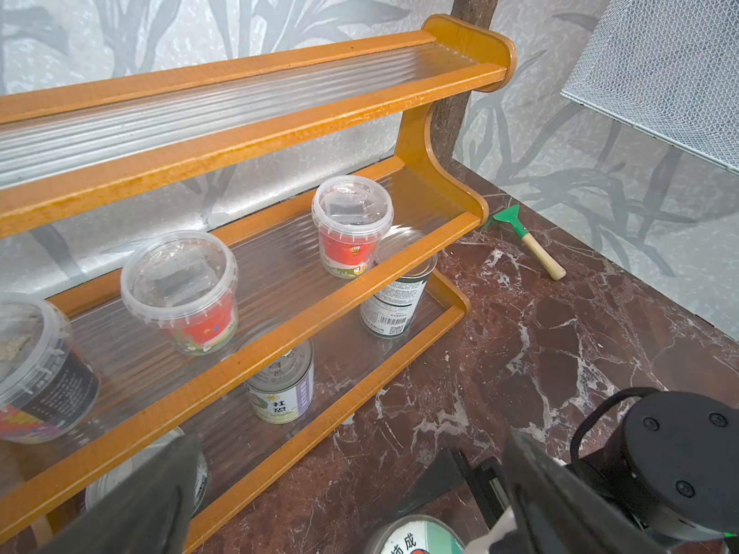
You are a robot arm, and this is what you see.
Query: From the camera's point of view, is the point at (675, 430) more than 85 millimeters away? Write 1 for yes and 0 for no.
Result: 1
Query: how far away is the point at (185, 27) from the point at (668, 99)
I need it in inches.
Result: 25.7 inches
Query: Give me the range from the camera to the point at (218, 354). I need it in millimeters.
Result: 229 millimeters
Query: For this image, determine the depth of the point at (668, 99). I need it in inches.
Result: 18.2 inches
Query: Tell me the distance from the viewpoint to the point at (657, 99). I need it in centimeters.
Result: 46.6 centimeters
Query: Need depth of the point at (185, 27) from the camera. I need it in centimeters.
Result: 37.0 centimeters
